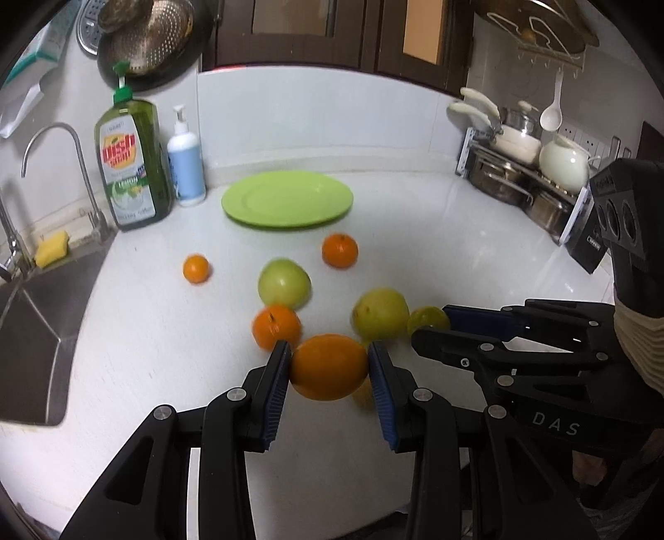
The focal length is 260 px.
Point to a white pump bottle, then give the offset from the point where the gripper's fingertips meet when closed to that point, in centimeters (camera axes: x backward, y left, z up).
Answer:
[186,170], offset (-22.5, 24.2, 22.4)

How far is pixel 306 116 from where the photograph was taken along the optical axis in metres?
0.46

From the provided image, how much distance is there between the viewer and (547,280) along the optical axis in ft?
1.08

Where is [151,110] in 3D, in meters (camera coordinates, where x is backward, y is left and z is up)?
(-0.260, 0.280, 0.270)

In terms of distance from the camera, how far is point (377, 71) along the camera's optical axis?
0.48 m

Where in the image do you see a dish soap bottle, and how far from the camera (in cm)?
[132,174], 28.5 cm

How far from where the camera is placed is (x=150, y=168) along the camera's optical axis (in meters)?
0.30

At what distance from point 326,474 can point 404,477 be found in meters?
0.06

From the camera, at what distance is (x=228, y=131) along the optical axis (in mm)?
418

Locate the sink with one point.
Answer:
(29, 332)

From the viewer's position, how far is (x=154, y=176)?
31.6 centimetres

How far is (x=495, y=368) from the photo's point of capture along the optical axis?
3.44 inches

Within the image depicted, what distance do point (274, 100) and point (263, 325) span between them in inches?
18.00

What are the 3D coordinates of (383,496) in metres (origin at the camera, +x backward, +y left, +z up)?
(-0.128, -0.038, -0.149)

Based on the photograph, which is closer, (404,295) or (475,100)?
(404,295)

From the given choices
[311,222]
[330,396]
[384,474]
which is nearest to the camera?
[330,396]

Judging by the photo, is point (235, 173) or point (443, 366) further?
point (235, 173)

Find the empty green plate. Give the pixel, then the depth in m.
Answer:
(287, 200), 0.422 m

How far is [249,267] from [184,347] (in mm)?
123

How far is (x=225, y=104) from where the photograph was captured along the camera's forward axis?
377mm

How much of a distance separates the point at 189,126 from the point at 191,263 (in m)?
0.33
